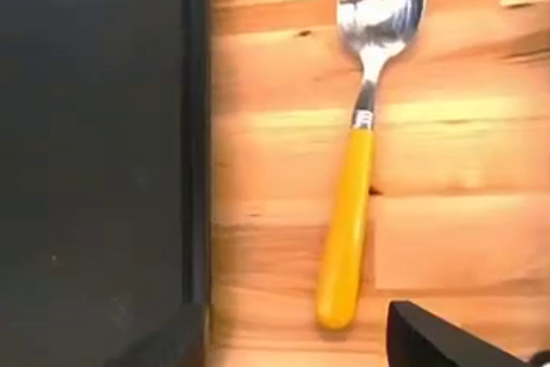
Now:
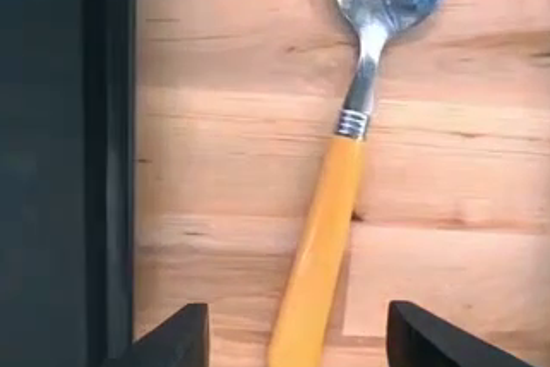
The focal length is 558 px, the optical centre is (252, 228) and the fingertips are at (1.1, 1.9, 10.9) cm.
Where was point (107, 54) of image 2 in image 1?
[190, 92]
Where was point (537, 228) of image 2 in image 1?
[528, 188]
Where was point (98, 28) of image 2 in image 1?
[186, 79]
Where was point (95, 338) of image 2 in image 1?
[185, 297]
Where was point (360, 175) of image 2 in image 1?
[373, 161]
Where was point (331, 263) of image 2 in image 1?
[355, 232]
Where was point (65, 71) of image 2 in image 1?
[167, 112]
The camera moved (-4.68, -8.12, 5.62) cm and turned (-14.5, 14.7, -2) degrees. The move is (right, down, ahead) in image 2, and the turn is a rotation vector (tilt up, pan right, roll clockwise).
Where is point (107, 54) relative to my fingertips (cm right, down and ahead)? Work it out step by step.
In image 1: (190, 92)
Lens distortion: small
With the camera's turn undone = (190, 92) rotated by (14.5, -14.7, 2) degrees = (30, -93)
Parallax in y = -93 - 54 = -147 px
Pixels from centre = -93 - 228 = -321 px
Depth = (focal length · move down - pixels from centre · move ahead) / parallax = (558 · (-8.12) - (-321) · 5.62) / (-147) = (-4530.96 - (-1804.02)) / (-147) = -2726.94 / (-147) = 18.6 cm
Right of the camera = (x - centre x) · depth / focal length = (107 - 252) · 18.6 / 558 = -4.8 cm
Down from the camera = (y - centre y) · depth / focal length = (54 - 228) · 18.6 / 558 = -5.8 cm
Offset = (right, down, depth) - fingertips = (-4.8, -5.8, 18.6) - (1.1, 1.9, 10.9) = (-5.9, -7.7, 7.7) cm
If I closed now, would that point be between the fingertips? no
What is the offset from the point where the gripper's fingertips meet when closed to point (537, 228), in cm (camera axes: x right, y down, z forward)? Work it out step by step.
In image 1: (528, 188)
Lens distortion: small
With the camera's turn undone = (528, 188) rotated by (14.5, -14.7, 2) degrees = (378, 57)
Parallax in y = 57 - 228 = -171 px
Pixels from centre = 57 - 228 = -171 px
Depth = (focal length · move down - pixels from centre · move ahead) / parallax = (558 · (-8.12) - (-171) · 5.62) / (-171) = (-4530.96 - (-961.02)) / (-171) = -3569.94 / (-171) = 20.9 cm
Right of the camera = (x - centre x) · depth / focal length = (537 - 252) · 20.9 / 558 = 10.7 cm
Down from the camera = (y - centre y) · depth / focal length = (228 - 228) · 20.9 / 558 = 0.0 cm
Offset = (right, down, depth) - fingertips = (10.7, 0.0, 20.9) - (1.1, 1.9, 10.9) = (9.6, -1.9, 10.0) cm
If I closed now, would that point be between the fingertips? no
